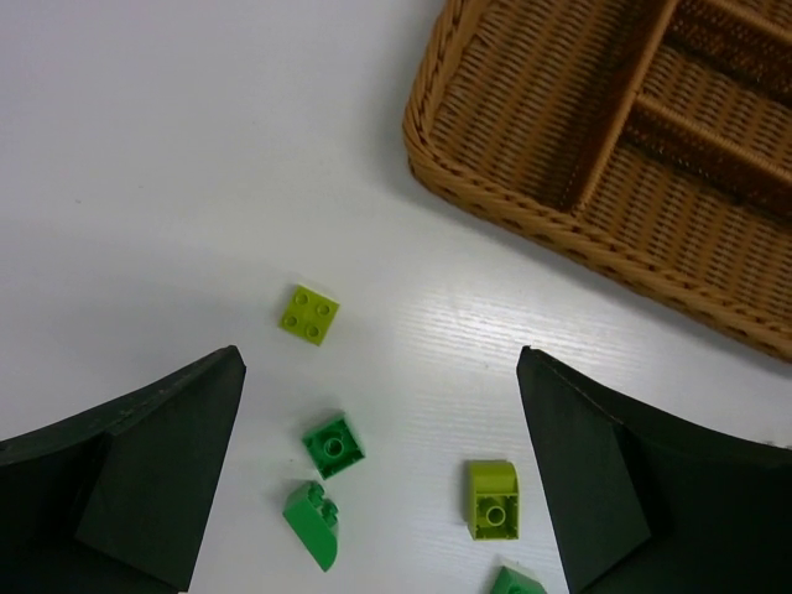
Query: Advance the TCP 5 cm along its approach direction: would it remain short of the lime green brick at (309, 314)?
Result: yes
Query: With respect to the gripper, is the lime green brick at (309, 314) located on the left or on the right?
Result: left
